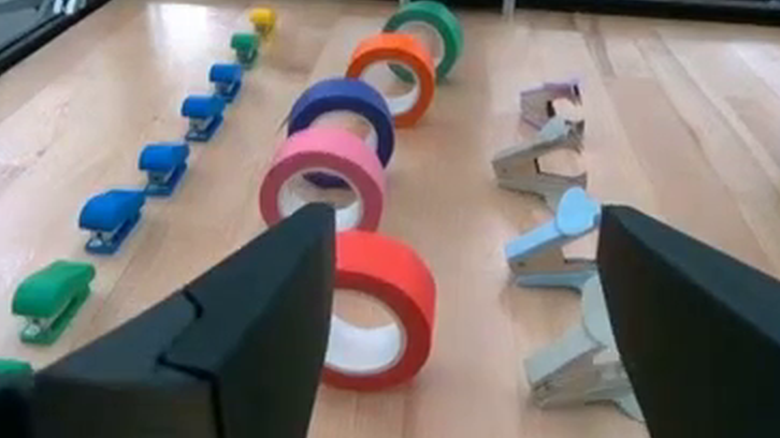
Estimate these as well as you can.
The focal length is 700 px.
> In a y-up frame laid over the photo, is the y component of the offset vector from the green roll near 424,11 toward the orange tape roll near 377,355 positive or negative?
negative
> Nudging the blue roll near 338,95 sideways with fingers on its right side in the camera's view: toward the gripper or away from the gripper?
away from the gripper
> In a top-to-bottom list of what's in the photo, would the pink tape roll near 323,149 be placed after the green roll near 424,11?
yes
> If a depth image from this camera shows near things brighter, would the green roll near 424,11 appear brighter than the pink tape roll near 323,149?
no
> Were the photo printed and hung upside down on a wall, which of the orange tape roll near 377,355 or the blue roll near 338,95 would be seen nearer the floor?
the blue roll
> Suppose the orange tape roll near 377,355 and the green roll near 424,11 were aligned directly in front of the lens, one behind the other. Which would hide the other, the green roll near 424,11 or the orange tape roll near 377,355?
the orange tape roll
